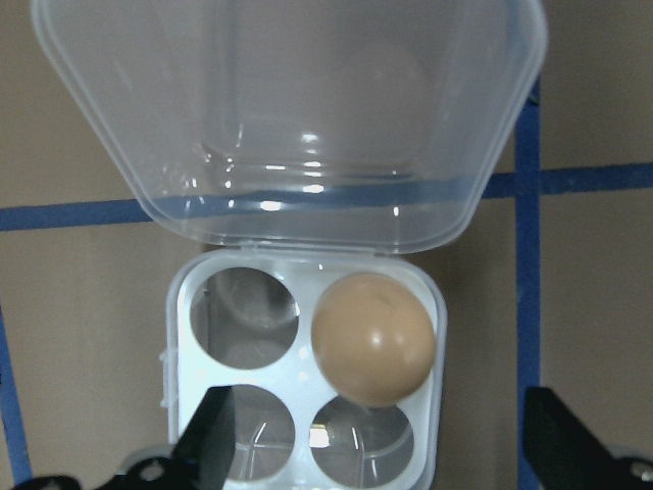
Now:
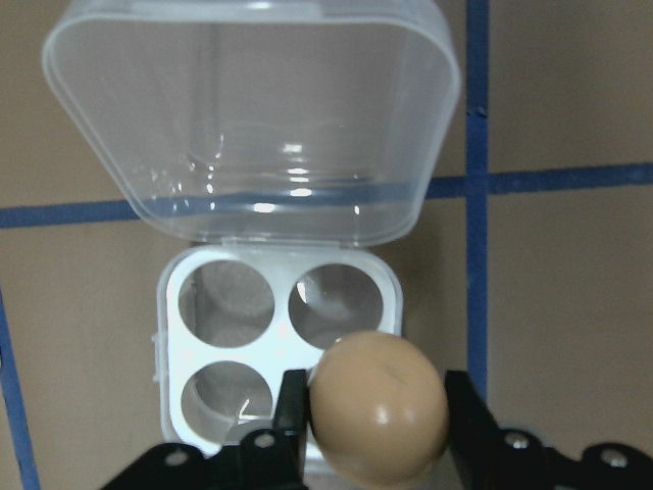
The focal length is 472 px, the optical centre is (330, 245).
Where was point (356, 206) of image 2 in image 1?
[395, 207]
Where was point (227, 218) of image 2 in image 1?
[247, 219]
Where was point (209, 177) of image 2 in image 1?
[227, 170]
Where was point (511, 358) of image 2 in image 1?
[567, 383]
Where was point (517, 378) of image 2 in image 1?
[574, 406]
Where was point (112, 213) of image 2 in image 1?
[121, 215]
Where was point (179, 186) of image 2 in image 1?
[193, 180]
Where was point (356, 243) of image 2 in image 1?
[396, 250]
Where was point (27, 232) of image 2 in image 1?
[27, 236]
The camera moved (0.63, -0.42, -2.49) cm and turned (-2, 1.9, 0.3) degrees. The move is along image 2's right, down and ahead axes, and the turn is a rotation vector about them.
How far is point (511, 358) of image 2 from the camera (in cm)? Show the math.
Match in image 1: (567, 383)
Lens distortion: small
With the camera's turn undone = (567, 383) rotated by (2, -1.9, -0.3) degrees = (546, 362)
Shift in x = 546 - 511 = 35 px
Pixels from centre = 546 - 330 = 216 px
Depth = (focal length × move right - pixels from centre × move ahead) / shift = (472 × 0.63 - 216 × (-2.49)) / 35 = (297.36 - (-537.84)) / 35 = 835.2 / 35 = 23.9 cm
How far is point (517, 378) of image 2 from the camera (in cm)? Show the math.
Match in image 1: (574, 406)
Lens distortion: small
With the camera's turn undone = (574, 406) rotated by (2, -1.9, -0.3) degrees = (553, 384)
Shift in x = 553 - 517 = 36 px
Pixels from centre = 553 - 330 = 223 px
Depth = (focal length × move right - pixels from centre × move ahead) / shift = (472 × 0.63 - 223 × (-2.49)) / 36 = (297.36 - (-555.27)) / 36 = 852.63 / 36 = 23.7 cm
